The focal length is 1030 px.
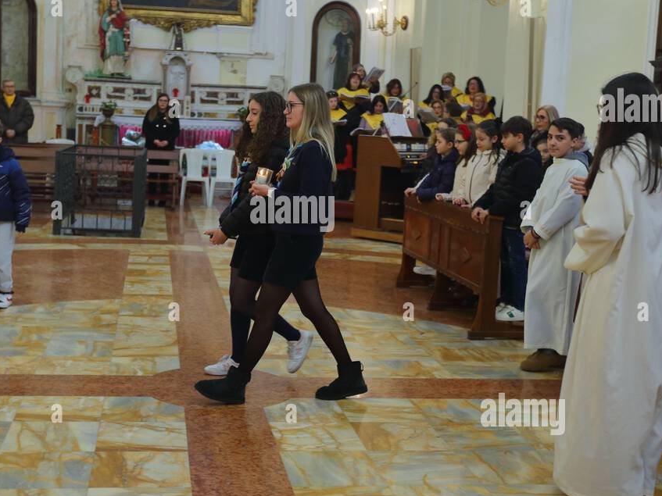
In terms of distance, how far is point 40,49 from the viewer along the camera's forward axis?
797 inches

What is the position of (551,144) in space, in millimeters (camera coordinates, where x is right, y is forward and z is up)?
(1325, 6269, 626)

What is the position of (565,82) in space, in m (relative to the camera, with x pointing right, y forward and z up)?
(2.82, 12.57, 2.00)

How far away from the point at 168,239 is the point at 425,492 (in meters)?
7.75

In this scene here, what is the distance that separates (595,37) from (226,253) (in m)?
5.22

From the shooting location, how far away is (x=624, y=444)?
426 cm

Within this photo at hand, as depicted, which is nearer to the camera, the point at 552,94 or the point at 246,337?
the point at 246,337

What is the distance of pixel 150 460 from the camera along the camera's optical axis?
461 cm

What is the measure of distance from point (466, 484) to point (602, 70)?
358 inches

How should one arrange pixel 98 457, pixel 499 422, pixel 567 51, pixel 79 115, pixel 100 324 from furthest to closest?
pixel 79 115
pixel 567 51
pixel 100 324
pixel 499 422
pixel 98 457

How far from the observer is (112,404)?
17.8ft

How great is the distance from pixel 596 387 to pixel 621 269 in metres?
0.49

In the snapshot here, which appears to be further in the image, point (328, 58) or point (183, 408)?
point (328, 58)

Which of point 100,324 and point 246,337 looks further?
point 100,324

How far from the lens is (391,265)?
10.7m

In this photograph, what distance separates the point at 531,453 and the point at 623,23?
867 cm

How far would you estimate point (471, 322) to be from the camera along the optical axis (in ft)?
26.2

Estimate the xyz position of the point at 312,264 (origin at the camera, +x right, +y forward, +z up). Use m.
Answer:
(-0.10, 5.41, -0.09)

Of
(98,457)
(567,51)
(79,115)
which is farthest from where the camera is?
(79,115)

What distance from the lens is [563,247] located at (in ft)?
21.5

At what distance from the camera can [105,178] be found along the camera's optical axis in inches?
558

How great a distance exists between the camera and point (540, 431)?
211 inches

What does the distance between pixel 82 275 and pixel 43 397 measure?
3.80m
